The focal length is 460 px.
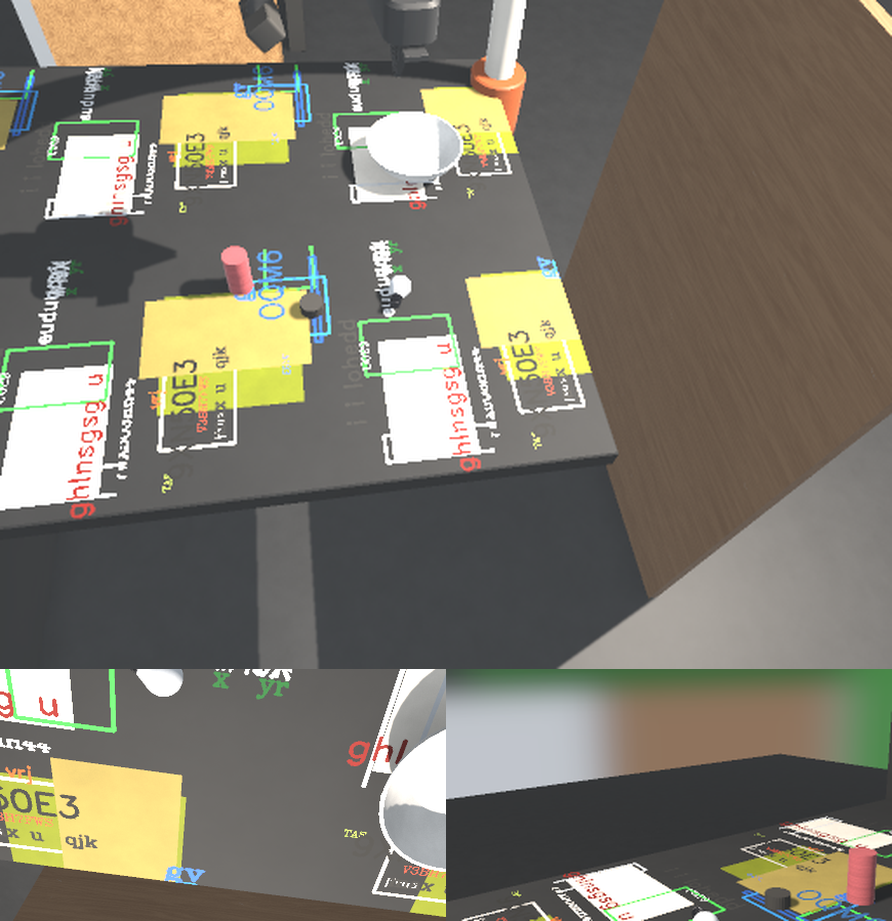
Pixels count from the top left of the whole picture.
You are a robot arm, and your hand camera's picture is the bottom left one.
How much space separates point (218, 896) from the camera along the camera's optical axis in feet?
2.76

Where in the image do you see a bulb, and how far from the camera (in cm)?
(154, 671), 31.2 cm

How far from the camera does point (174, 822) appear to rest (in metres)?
0.41

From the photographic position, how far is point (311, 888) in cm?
44.7

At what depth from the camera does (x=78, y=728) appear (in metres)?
0.37

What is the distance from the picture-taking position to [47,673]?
0.35 m

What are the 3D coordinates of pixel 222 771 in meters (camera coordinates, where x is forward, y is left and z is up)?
(0.380, 0.001, 0.019)

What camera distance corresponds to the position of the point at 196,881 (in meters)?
0.45

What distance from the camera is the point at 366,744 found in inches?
14.00

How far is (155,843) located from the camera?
431 mm
